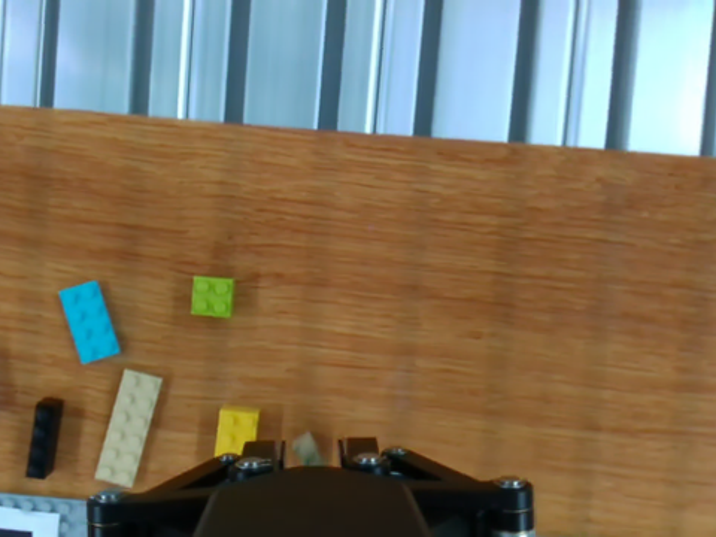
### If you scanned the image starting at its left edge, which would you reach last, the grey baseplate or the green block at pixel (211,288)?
the green block

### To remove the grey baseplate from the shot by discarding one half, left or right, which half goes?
left

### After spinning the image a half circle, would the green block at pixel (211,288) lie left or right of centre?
right

